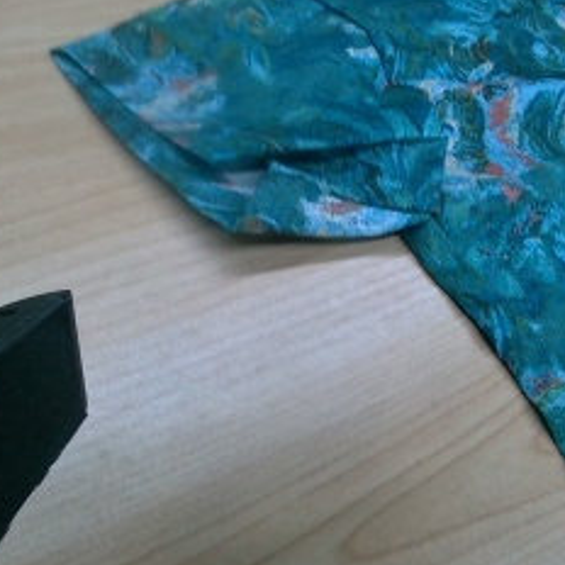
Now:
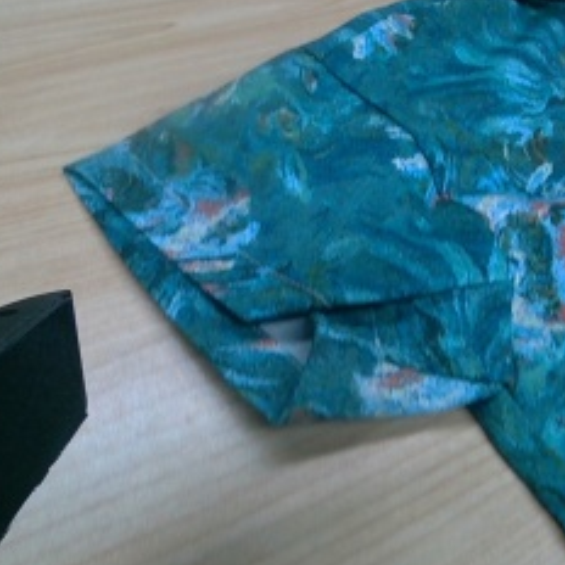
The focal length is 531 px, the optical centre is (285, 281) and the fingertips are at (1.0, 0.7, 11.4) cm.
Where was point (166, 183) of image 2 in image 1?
[143, 65]
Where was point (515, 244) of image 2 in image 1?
[450, 114]
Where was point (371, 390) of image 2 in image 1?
[315, 212]
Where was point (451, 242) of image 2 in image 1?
[393, 109]
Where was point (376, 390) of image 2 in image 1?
[319, 213]
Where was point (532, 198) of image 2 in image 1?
[470, 83]
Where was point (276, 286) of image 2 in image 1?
[237, 137]
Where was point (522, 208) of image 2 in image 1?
[459, 86]
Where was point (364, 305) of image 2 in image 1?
[314, 155]
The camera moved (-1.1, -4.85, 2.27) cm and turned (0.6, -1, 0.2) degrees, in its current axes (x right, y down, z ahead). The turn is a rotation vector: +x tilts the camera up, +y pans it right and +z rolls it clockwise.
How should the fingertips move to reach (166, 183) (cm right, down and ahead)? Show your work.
Same point in image 1: (143, 65)
Lens distortion: small
Without the rotation = (143, 65) rotated by (-0.6, 1, -0.2) degrees = (153, 73)
Parallax in y = 73 - 183 = -110 px
Pixels from centre = 73 - 281 = -208 px
Depth = (focal length · move down - pixels from centre · move ahead) / parallax = (531 · (-4.85) - (-208) · 2.27) / (-110) = (-2575.35 - (-472.16)) / (-110) = -2103.19 / (-110) = 19.1 cm
Right of the camera = (x - centre x) · depth / focal length = (166 - 285) · 19.1 / 531 = -4.3 cm
Down from the camera = (y - centre y) · depth / focal length = (183 - 281) · 19.1 / 531 = -3.5 cm
From the fingertips = (right, down, depth) - fingertips = (-4.3, -3.5, 19.1) - (1.0, 0.7, 11.4) = (-5.3, -4.2, 7.7) cm
Between the fingers? no
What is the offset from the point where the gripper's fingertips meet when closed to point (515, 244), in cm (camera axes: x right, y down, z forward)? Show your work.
Same point in image 1: (450, 114)
Lens distortion: small
Without the rotation = (450, 114) rotated by (-0.6, 1, -0.2) degrees = (459, 119)
Parallax in y = 119 - 244 = -125 px
Pixels from centre = 119 - 281 = -162 px
Depth = (focal length · move down - pixels from centre · move ahead) / parallax = (531 · (-4.85) - (-162) · 2.27) / (-125) = (-2575.35 - (-367.74)) / (-125) = -2207.61 / (-125) = 17.7 cm
Right of the camera = (x - centre x) · depth / focal length = (515 - 285) · 17.7 / 531 = 7.7 cm
Down from the camera = (y - centre y) · depth / focal length = (244 - 281) · 17.7 / 531 = -1.2 cm
From the fingertips = (right, down, depth) - fingertips = (7.7, -1.2, 17.7) - (1.0, 0.7, 11.4) = (6.7, -1.9, 6.3) cm
Between the fingers? no
